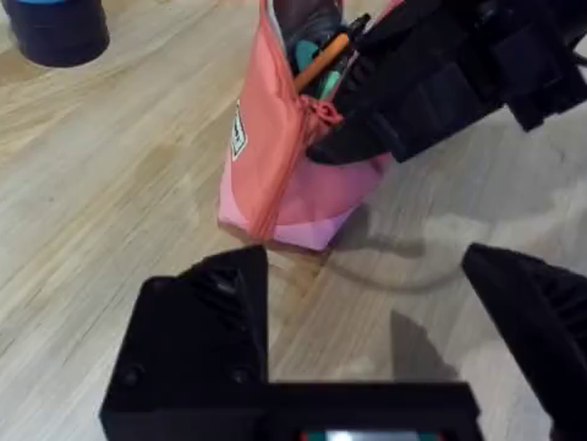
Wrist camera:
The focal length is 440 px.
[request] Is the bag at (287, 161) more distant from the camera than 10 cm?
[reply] Yes
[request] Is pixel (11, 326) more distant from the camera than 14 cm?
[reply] Yes
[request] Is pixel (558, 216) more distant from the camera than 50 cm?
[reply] No
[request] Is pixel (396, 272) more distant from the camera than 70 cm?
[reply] No
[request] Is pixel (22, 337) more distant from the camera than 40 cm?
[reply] No
